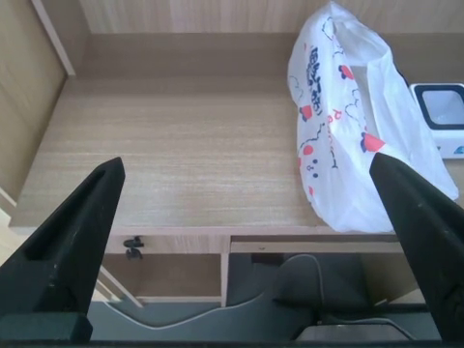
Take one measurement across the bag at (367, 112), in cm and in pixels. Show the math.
Real size ≈ 15.4 cm
Opposite edges: (297, 146), (409, 93)
Apparent size = √((409 − 297)² + (146 − 93)²) = 124 px
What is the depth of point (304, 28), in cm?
47.2
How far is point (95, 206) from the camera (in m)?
0.101
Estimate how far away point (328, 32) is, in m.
0.419
